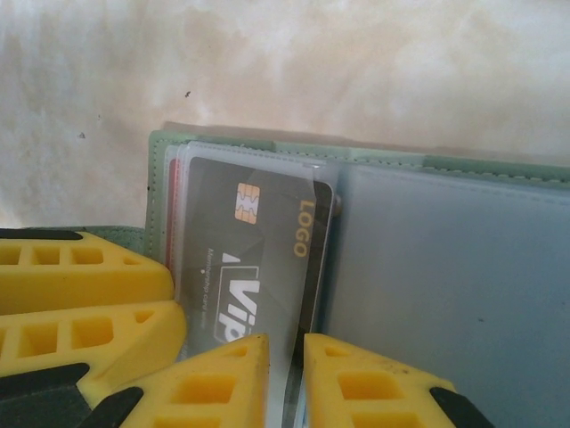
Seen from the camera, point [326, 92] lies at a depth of 10 centimeters.
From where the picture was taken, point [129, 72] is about 15 centimeters away.
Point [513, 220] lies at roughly 7 centimeters from the camera.
